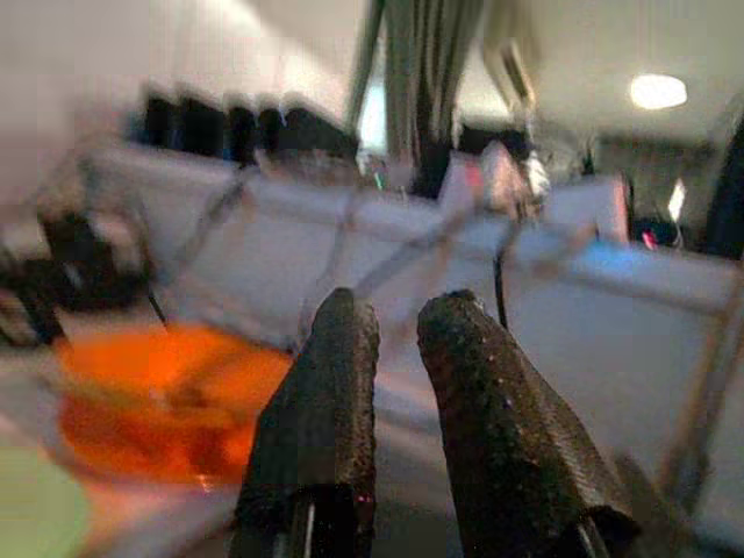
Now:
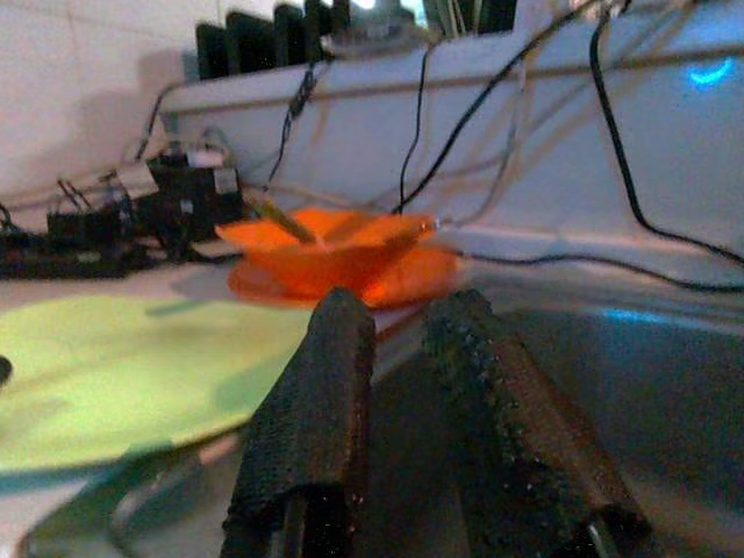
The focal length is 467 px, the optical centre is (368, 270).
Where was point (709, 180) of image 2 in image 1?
[583, 394]
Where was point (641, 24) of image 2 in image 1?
[544, 238]
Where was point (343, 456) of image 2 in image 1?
on the gripper
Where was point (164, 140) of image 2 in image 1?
[75, 191]
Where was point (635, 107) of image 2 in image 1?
[529, 307]
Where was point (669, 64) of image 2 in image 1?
[563, 278]
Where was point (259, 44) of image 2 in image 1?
[201, 130]
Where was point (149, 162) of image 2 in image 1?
[44, 216]
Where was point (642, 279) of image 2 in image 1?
hidden
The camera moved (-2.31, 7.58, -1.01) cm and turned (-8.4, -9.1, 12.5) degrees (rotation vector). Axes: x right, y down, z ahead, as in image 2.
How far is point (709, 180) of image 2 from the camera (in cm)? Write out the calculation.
In image 1: (583, 394)
Lens distortion: small
Corrected for the turn = (583, 394) rotated by (8.4, 9.1, -12.5) degrees = (691, 271)
Parallax in y = 271 - 180 = 91 px
Pixels from centre = 271 - 270 = 1 px
Depth = (focal length * move down - pixels from centre * move ahead) / parallax = (467 * 7.58 - 1 * (-1.01)) / 91 = (3539.86 - (-1.01)) / 91 = 3540.87 / 91 = 38.9 cm
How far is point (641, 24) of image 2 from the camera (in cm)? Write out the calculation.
In image 1: (544, 238)
Lens distortion: small
Corrected for the turn = (544, 238) rotated by (8.4, 9.1, -12.5) degrees = (620, 113)
Parallax in y = 113 - 24 = 89 px
Pixels from centre = 113 - 270 = -157 px
Depth = (focal length * move down - pixels from centre * move ahead) / parallax = (467 * 7.58 - (-157) * (-1.01)) / 89 = (3539.86 - 158.57) / 89 = 3381.29 / 89 = 38.0 cm
